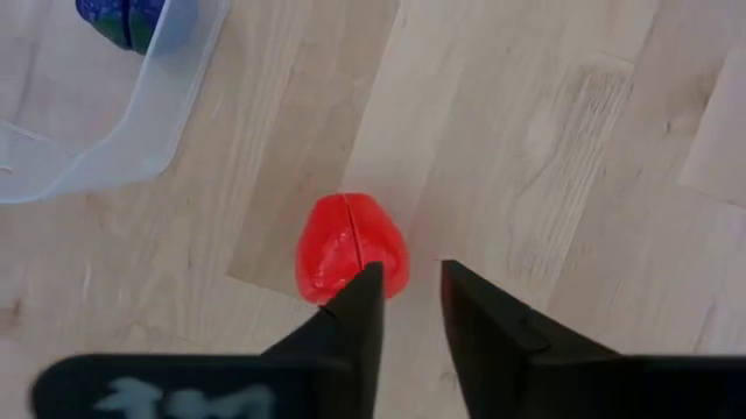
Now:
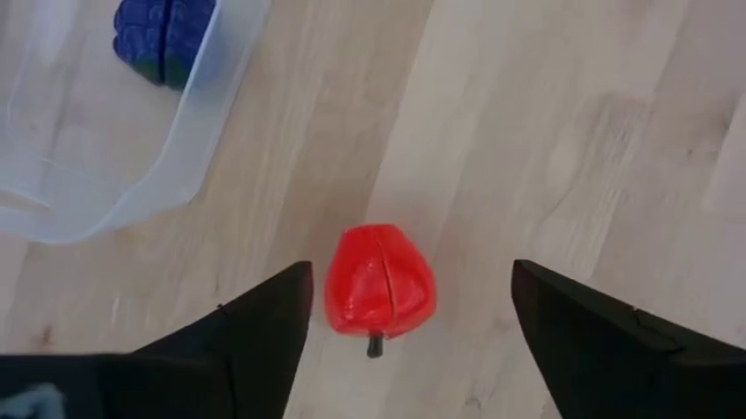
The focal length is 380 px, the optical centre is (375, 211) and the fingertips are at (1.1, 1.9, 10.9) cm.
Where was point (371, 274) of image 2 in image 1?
[343, 243]
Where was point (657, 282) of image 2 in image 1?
[633, 259]
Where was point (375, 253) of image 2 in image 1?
[347, 222]
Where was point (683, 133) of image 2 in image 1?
[662, 107]
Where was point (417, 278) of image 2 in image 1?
[388, 247]
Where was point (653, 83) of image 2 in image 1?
[634, 54]
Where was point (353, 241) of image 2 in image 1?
[325, 210]
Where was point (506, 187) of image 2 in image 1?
[484, 159]
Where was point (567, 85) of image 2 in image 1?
[547, 54]
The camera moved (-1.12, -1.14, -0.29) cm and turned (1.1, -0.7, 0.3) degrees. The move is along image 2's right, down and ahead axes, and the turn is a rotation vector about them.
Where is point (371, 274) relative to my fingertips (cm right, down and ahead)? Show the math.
In image 1: (343, 243)
Lens distortion: small
Without the rotation = (343, 243) rotated by (-1.1, 0.7, -0.3) degrees = (348, 250)
Parallax in y = 250 - 274 = -24 px
Pixels from centre = 250 - 211 = 39 px
Depth = (focal length * move down - pixels from centre * move ahead) / parallax = (380 * (-1.14) - 39 * (-0.29)) / (-24) = (-433.2 - (-11.31)) / (-24) = -421.89 / (-24) = 17.6 cm
Right of the camera = (x - centre x) * depth / focal length = (371 - 375) * 17.6 / 380 = -0.2 cm
Down from the camera = (y - centre y) * depth / focal length = (274 - 211) * 17.6 / 380 = 2.9 cm
From the fingertips = (right, down, depth) - fingertips = (-0.2, 2.9, 17.6) - (1.1, 1.9, 10.9) = (-1.3, 1.0, 6.7) cm
Between the fingers? no
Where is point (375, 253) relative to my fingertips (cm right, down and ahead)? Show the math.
In image 1: (347, 222)
Lens distortion: small
Without the rotation = (347, 222) rotated by (-1.1, 0.7, -0.3) degrees = (352, 229)
Parallax in y = 229 - 253 = -24 px
Pixels from centre = 229 - 211 = 18 px
Depth = (focal length * move down - pixels from centre * move ahead) / parallax = (380 * (-1.14) - 18 * (-0.29)) / (-24) = (-433.2 - (-5.22)) / (-24) = -427.98 / (-24) = 17.8 cm
Right of the camera = (x - centre x) * depth / focal length = (375 - 375) * 17.8 / 380 = 0.0 cm
Down from the camera = (y - centre y) * depth / focal length = (253 - 211) * 17.8 / 380 = 2.0 cm
From the fingertips = (right, down, depth) - fingertips = (0.0, 2.0, 17.8) - (1.1, 1.9, 10.9) = (-1.1, 0.1, 6.9) cm
Between the fingers? no
